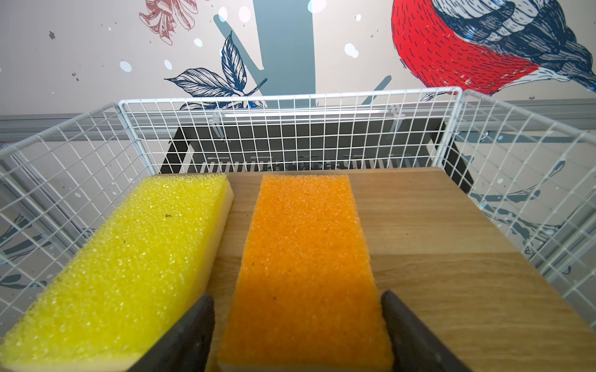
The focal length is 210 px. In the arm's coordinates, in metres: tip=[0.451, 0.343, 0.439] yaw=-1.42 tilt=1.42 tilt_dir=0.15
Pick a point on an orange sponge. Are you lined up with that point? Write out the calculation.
Orange sponge: at (306, 251)
Where the gripper would land if lowered vertically: (294, 302)
Gap right in the image ≈ 0.007 m
Gap up in the image ≈ 0.025 m
Image right, in the arm's axes = (cos(yaw), sin(yaw)) = (cos(-1.42), sin(-1.42)) = (0.150, -0.989)
Image up, in the arm's axes = (-sin(yaw), cos(yaw)) = (0.989, 0.150)
Move = gap right × image right + gap up × image up = 0.007 × (0.150, -0.989) + 0.025 × (0.989, 0.150) = (0.026, -0.003) m
New position = tip + move = (0.451, 0.343) + (0.026, -0.003) = (0.477, 0.340) m
Length of the move = √(0.026² + (-0.003)²) = 0.026 m
Lined up (within 0.02 m)? 0.026 ≥ 0.02, so no
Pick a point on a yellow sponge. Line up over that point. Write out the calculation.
Yellow sponge: at (129, 263)
Where the gripper would land if lowered vertically: (294, 302)
Gap right in the image ≈ -0.086 m
Gap up in the image ≈ 0.019 m
Image right, in the arm's axes = (cos(yaw), sin(yaw)) = (cos(-1.42), sin(-1.42)) = (0.150, -0.989)
Image up, in the arm's axes = (-sin(yaw), cos(yaw)) = (0.989, 0.150)
Move = gap right × image right + gap up × image up = -0.086 × (0.150, -0.989) + 0.019 × (0.989, 0.150) = (0.006, 0.088) m
New position = tip + move = (0.451, 0.343) + (0.006, 0.088) = (0.457, 0.431) m
Length of the move = √(0.006² + 0.088²) = 0.088 m
Already lined up (within 0.02 m)? 0.088 ≥ 0.02, so no
